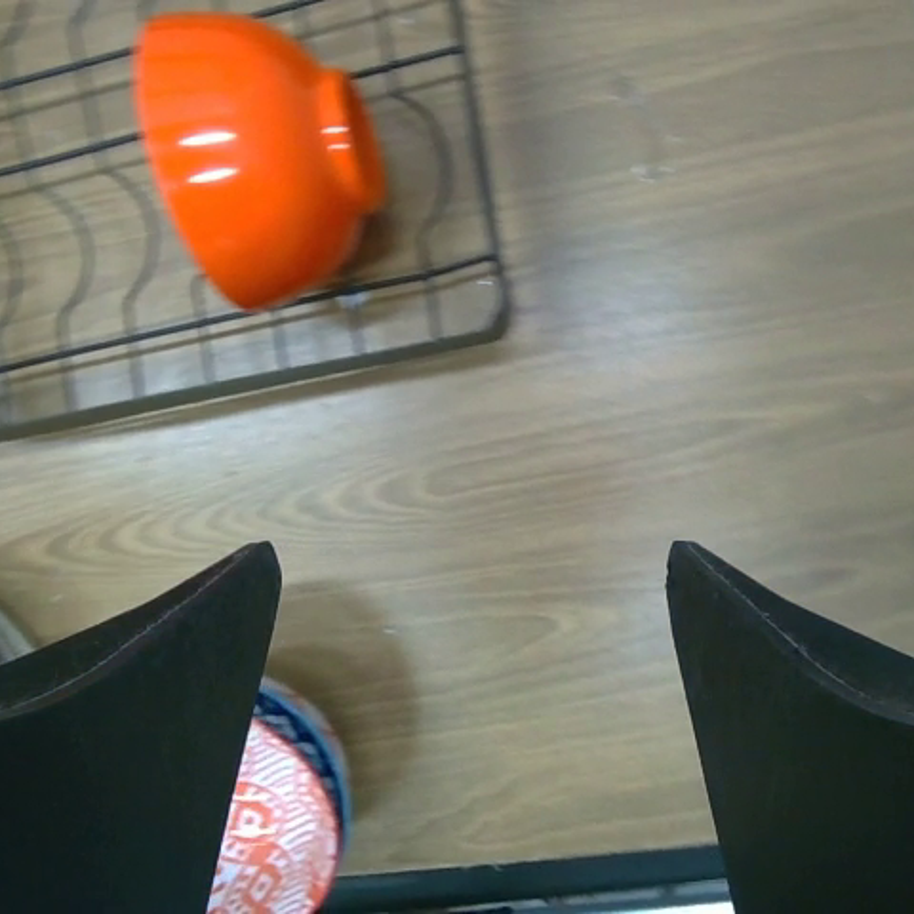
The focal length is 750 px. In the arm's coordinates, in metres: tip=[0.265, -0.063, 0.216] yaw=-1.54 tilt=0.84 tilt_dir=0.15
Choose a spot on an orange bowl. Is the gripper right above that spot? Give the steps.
Orange bowl: at (259, 141)
Spot straight below the gripper: (542, 486)
Error right in the image ≈ -0.086 m
Error up in the image ≈ 0.124 m
Image right, in the arm's axes = (cos(yaw), sin(yaw)) = (cos(-1.54), sin(-1.54)) = (0.031, -1.000)
Image up, in the arm's axes = (-sin(yaw), cos(yaw)) = (1.000, 0.031)
Move = error right × image right + error up × image up = -0.086 × (0.031, -1.000) + 0.124 × (1.000, 0.031) = (0.121, 0.090) m
New position = tip + move = (0.265, -0.063) + (0.121, 0.090) = (0.386, 0.027) m
Length of the move = √(0.121² + 0.090²) = 0.151 m
Lined up (within 0.02 m)? 0.151 ≥ 0.02, so no
